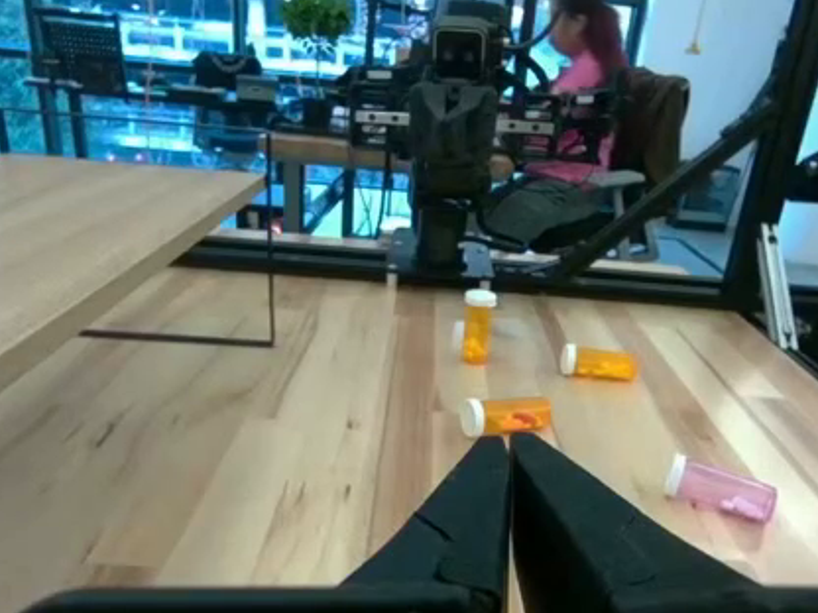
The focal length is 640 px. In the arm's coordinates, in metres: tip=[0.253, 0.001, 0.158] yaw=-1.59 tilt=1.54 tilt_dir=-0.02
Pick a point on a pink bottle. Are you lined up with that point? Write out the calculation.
Pink bottle: pixel (740, 496)
Where the gripper would land, going straight down: below the picture
Gap right in the picture: about 0.189 m
Gap up in the picture: about 0.242 m
Picture right, in the arm's axes = (cos(yaw), sin(yaw)) = (cos(-1.59), sin(-1.59)) = (-0.019, -1.000)
Picture up, in the arm's axes = (-sin(yaw), cos(yaw)) = (1.000, -0.019)
Move = gap right * picture right + gap up * picture up = 0.189 * (-0.019, -1.000) + 0.242 * (1.000, -0.019) = (0.238, -0.194) m
Target = tip + move = (0.253, 0.001) + (0.238, -0.194) = (0.491, -0.193) m
Length of the move = sqrt(0.238^2 + (-0.194)^2) = 0.307 m
Lined up (within 0.02 m)? 0.307 >= 0.02, so no
